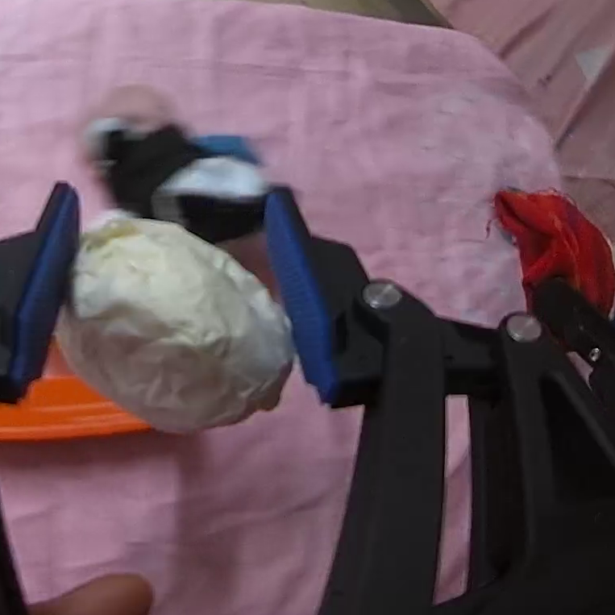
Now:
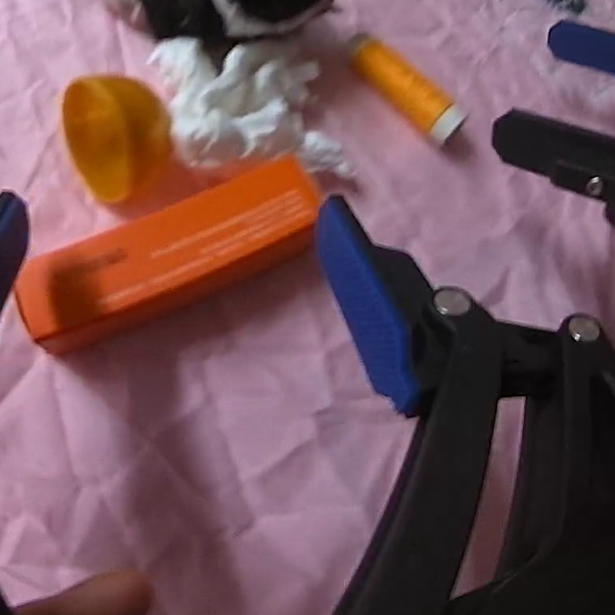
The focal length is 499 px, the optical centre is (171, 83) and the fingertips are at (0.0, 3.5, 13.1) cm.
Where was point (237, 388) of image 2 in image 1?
[82, 511]
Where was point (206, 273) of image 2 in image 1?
[67, 435]
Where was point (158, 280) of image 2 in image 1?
[34, 429]
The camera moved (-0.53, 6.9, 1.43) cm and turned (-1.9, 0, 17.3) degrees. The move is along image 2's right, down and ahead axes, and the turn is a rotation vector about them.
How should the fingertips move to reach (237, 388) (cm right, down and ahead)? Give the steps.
In image 1: (82, 511)
Lens distortion: too large to triangulate
Depth ≈ 12.4 cm
Right of the camera ≈ 1.9 cm
Down from the camera ≈ 8.9 cm
From the fingertips = (right, down, depth) - fingertips = (1.9, 8.9, 12.4) - (0.0, 3.5, 13.1) = (1.9, 5.4, -0.7) cm
Would the fingertips close on that exact spot? no
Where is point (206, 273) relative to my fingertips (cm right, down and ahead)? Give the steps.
In image 1: (67, 435)
Lens distortion: too large to triangulate
Depth ≈ 12.5 cm
Right of the camera ≈ 0.9 cm
Down from the camera ≈ 5.0 cm
From the fingertips = (right, down, depth) - fingertips = (0.9, 5.0, 12.5) - (0.0, 3.5, 13.1) = (0.9, 1.5, -0.6) cm
Would the fingertips close on that exact spot? maybe
